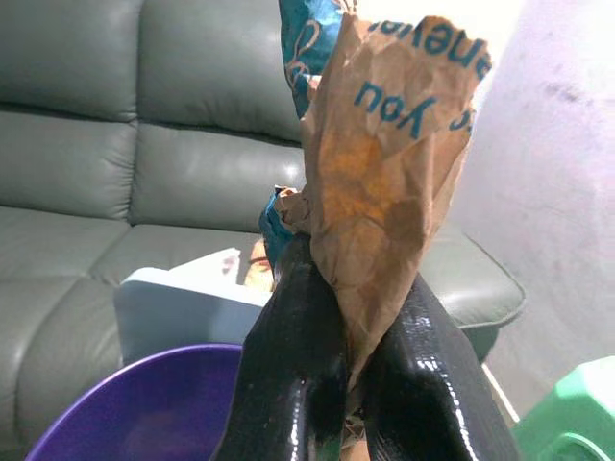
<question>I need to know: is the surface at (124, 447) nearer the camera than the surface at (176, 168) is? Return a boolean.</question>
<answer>true</answer>
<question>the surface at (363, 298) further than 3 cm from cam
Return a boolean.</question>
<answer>true</answer>
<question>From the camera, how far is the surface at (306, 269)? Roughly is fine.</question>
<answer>It's about 7 cm away.</answer>
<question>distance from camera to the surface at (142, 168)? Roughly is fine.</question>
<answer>That's 98 cm.</answer>
